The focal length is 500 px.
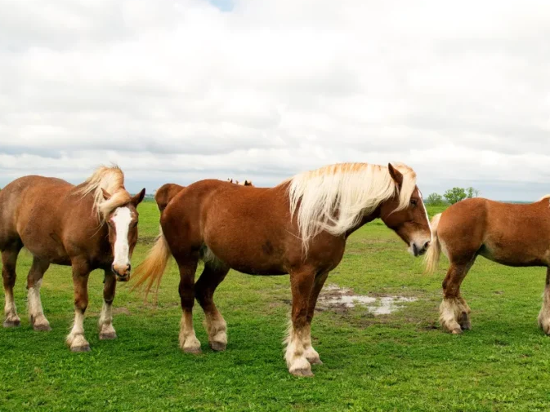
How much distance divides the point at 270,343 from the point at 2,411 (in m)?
2.76

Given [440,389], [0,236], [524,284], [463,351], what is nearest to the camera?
[440,389]

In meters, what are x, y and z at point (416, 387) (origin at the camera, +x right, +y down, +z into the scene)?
(1.26, 1.63, 4.34)

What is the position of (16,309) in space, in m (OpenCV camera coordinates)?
(-3.59, 1.46, 7.42)

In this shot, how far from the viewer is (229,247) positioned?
204 inches

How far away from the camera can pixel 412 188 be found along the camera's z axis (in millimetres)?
4678

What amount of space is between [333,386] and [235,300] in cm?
407

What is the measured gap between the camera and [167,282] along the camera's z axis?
1016cm

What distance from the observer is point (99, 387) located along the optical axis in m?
4.53

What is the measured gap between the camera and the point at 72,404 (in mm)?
4172

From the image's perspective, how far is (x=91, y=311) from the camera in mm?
7720

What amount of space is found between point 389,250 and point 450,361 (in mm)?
9696

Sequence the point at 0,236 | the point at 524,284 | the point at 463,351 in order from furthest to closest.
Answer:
1. the point at 524,284
2. the point at 0,236
3. the point at 463,351

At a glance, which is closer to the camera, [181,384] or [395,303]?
[181,384]

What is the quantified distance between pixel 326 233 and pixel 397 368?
156 cm

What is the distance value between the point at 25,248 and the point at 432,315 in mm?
5687

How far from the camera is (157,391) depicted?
14.5 feet

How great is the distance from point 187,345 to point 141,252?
29.7 feet

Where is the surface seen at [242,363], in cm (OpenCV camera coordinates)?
(-33, 163, 520)

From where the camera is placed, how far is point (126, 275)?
198 inches

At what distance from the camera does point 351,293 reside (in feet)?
29.2

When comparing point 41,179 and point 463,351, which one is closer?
point 463,351

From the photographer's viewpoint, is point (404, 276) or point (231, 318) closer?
point (231, 318)
